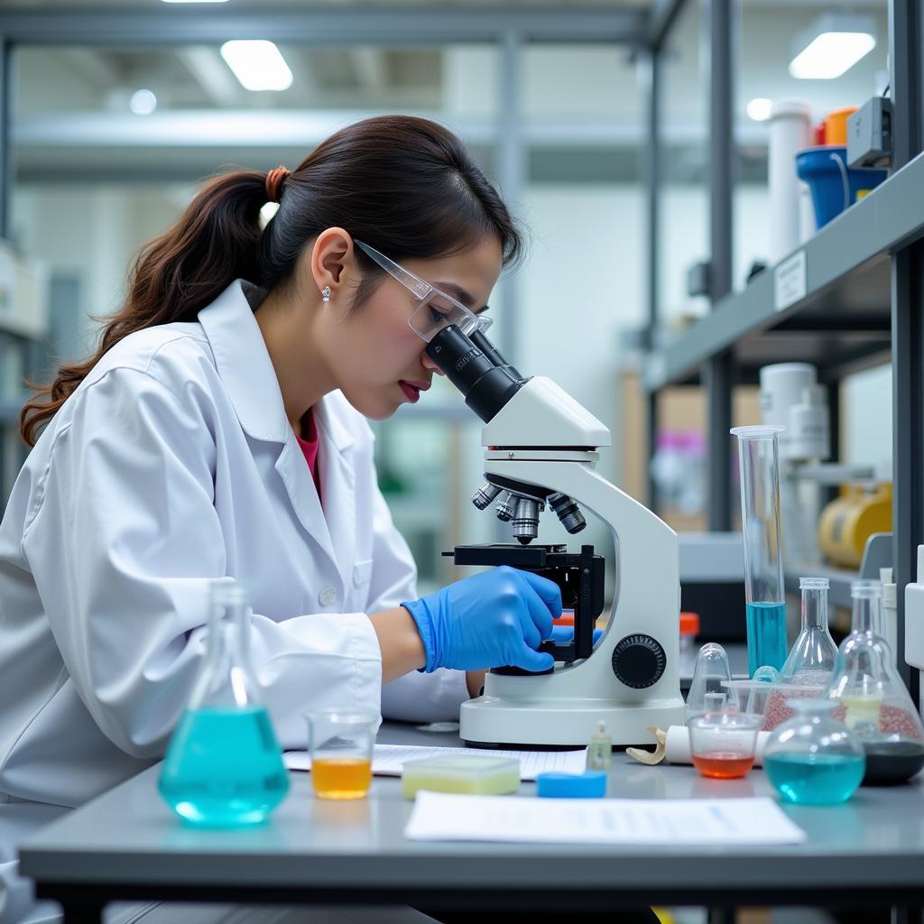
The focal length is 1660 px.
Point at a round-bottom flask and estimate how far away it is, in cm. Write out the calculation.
Position in the image: (814, 756)
Edges: (795, 699), (831, 804)
Apparent span = sqrt((831 - 795)**2 + (804 - 699)**2) = 111 px
Real span ~ 8.1 cm
Distance = focal length * real span / apparent span = 1660 * 8.1 / 111 = 121.1 cm
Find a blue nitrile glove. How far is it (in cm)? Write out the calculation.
Position in the image: (488, 622)
Edges: (420, 631), (560, 611)
Apparent span = sqrt((560 - 420)**2 + (631 - 611)**2) = 141 px
Real span ~ 12.7 cm
Distance = focal length * real span / apparent span = 1660 * 12.7 / 141 = 149.5 cm
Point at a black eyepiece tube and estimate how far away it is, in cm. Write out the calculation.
Position in the image: (472, 373)
Edges: (436, 335), (503, 405)
Apparent span = sqrt((503 - 436)**2 + (405 - 335)**2) = 97 px
Real span ~ 9.1 cm
Distance = focal length * real span / apparent span = 1660 * 9.1 / 97 = 155.7 cm
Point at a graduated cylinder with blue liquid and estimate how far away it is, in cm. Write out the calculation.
Position in the image: (762, 546)
Edges: (758, 428), (771, 666)
Apparent span = sqrt((771 - 758)**2 + (666 - 428)**2) = 238 px
Real span ~ 22.2 cm
Distance = focal length * real span / apparent span = 1660 * 22.2 / 238 = 154.8 cm
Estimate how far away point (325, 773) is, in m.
1.239
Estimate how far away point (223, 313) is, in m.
1.706
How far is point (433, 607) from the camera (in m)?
1.510
